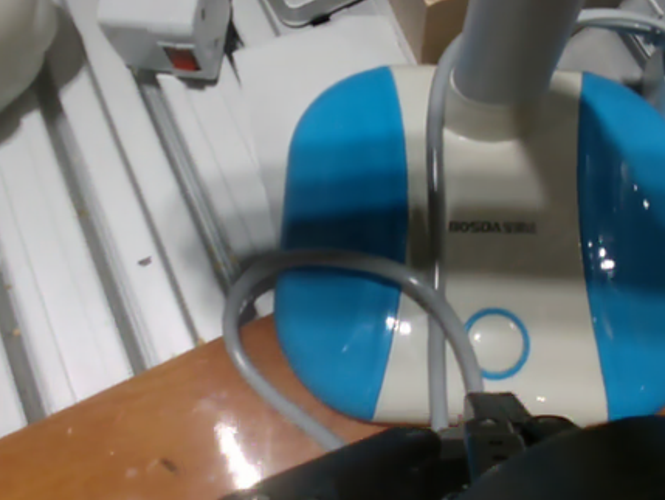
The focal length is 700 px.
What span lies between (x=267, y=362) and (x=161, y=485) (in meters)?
0.06

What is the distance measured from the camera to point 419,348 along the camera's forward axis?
263 millimetres

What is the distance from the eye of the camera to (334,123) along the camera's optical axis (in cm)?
30.2

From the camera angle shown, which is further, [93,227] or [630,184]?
[93,227]

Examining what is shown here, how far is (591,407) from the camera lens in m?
0.26

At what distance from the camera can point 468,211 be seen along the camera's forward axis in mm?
275

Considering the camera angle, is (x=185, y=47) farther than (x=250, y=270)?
Yes

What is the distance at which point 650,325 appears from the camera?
10.40 inches

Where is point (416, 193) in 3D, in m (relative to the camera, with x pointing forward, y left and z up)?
(0.280, -0.034, 0.023)

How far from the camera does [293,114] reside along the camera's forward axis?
13.18 inches

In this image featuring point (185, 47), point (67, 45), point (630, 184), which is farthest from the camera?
point (67, 45)

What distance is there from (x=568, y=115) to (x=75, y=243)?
0.22 meters

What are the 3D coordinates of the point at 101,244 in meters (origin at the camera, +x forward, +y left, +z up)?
(0.319, 0.102, 0.002)

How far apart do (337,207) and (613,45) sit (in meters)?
0.17

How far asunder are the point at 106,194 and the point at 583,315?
0.21 meters

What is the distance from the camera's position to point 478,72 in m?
0.25

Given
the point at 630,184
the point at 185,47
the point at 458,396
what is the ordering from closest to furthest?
the point at 458,396 < the point at 630,184 < the point at 185,47

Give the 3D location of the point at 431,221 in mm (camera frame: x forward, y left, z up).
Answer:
(274, -39, 11)

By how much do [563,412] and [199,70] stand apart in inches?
8.64

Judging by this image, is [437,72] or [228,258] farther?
[228,258]

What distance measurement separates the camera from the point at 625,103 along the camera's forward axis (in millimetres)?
300

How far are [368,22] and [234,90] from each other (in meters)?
0.07

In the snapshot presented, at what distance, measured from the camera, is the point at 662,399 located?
0.864ft
